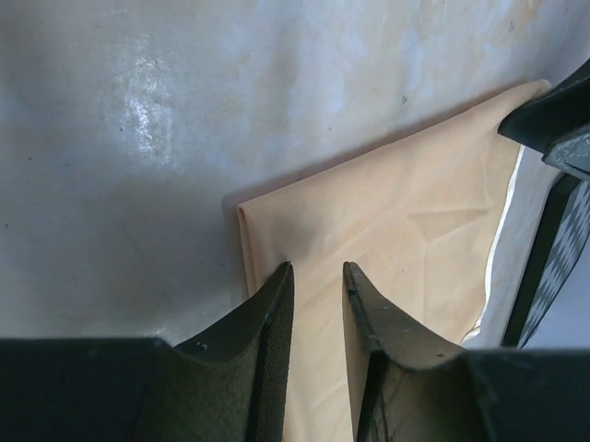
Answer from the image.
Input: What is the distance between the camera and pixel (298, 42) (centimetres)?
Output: Approx. 11.9 centimetres.
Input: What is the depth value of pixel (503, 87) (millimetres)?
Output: Approx. 235 millimetres.
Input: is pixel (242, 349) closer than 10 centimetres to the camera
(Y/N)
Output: Y.
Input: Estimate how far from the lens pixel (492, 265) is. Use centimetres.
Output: Approx. 37.0 centimetres.
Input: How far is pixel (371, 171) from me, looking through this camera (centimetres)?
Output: Approx. 16.7 centimetres.
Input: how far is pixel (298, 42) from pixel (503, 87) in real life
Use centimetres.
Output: Approx. 17.4 centimetres.
